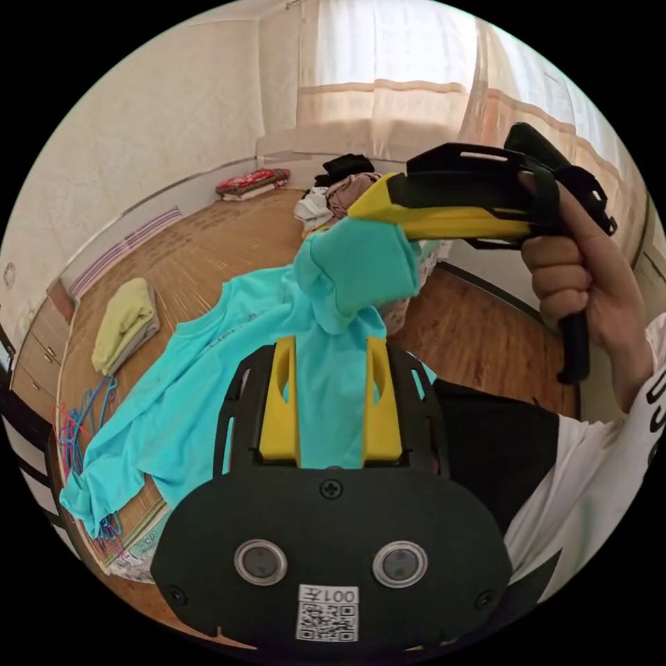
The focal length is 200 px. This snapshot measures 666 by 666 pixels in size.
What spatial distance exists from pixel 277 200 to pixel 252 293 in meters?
1.067

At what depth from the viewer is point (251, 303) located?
1.392 feet

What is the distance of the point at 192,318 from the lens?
1.399 feet

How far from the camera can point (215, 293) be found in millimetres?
489

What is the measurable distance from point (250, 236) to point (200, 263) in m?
0.249

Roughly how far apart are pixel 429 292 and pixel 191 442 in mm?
1532

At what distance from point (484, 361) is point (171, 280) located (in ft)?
5.248

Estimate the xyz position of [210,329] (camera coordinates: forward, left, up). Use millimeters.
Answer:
(358, 263, 17)

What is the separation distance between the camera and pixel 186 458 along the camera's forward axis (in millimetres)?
215

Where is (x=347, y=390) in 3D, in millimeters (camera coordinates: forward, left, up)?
(256, -14, -69)

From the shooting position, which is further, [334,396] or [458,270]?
[458,270]

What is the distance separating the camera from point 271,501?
0.137 ft

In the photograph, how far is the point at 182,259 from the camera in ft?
2.230

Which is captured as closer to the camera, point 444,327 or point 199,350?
point 199,350

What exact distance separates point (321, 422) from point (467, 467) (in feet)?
0.651

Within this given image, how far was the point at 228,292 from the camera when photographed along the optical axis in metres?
0.436

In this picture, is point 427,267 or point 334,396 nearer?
point 334,396

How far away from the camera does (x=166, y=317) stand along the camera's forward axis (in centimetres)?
44.0

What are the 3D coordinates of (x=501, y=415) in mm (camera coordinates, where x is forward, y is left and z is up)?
(171, -196, -92)

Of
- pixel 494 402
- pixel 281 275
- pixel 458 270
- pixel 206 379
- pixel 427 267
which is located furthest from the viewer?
pixel 458 270

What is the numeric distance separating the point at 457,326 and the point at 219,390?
1.314 meters

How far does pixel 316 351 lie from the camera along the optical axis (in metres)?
0.325

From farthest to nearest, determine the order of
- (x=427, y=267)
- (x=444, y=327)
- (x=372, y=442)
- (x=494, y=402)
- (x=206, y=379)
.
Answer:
(x=444, y=327) > (x=427, y=267) > (x=206, y=379) > (x=494, y=402) > (x=372, y=442)
